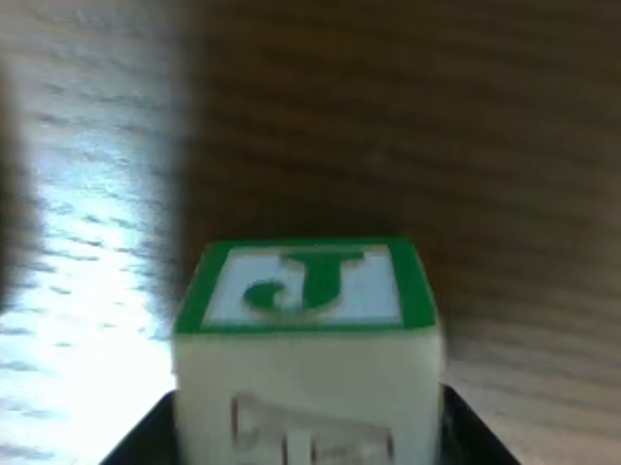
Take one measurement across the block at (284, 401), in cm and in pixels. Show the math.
Actual size ≈ 3.0 cm
Opposite edges: (176, 401), (438, 401)
Apparent size = 438 − 176 = 262 px
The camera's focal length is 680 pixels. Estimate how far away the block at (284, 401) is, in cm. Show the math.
Distance = focal length × actual size ÷ apparent size = 680 × 3.0 ÷ 262 = 7.8 cm
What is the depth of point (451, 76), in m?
0.09
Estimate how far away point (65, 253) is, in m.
0.10
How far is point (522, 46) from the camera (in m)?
0.09
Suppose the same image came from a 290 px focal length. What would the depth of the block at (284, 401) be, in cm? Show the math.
Distance = focal length × actual size ÷ apparent size = 290 × 3.0 ÷ 262 = 3.3 cm
